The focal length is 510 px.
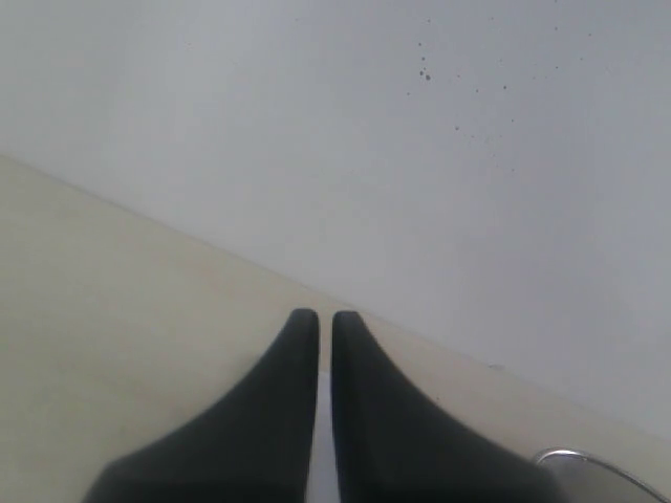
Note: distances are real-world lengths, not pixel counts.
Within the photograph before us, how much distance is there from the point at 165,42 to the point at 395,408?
21.74 inches

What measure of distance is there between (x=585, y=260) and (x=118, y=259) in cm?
53.5

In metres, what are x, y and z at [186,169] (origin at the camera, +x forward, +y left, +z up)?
(0.603, 0.172, 0.068)

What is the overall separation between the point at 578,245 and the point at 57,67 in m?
0.62

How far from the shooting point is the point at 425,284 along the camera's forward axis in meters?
0.65

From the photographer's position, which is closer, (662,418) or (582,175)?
(582,175)

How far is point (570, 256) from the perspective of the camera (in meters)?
0.63

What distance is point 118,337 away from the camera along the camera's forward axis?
1.430ft

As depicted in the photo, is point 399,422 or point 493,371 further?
point 493,371

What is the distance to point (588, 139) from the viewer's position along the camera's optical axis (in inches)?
22.32

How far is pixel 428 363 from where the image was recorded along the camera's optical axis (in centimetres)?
64.5

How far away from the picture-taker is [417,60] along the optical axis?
1.780ft

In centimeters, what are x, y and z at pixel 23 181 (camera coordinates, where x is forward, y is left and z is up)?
(58.6, 34.8, 5.2)

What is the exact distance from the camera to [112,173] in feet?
1.99

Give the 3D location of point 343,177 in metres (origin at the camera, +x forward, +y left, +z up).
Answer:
(0.598, -0.012, 0.058)

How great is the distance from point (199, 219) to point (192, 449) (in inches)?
23.18

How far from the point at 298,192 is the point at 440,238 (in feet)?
0.59

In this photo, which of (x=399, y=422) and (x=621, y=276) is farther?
(x=621, y=276)

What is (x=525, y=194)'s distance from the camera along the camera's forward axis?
0.60m

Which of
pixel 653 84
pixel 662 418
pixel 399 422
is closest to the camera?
pixel 399 422

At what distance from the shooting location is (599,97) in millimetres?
549

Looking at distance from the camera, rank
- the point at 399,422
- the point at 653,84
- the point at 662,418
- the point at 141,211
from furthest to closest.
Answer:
the point at 662,418, the point at 141,211, the point at 653,84, the point at 399,422

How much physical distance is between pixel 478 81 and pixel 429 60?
0.06 metres
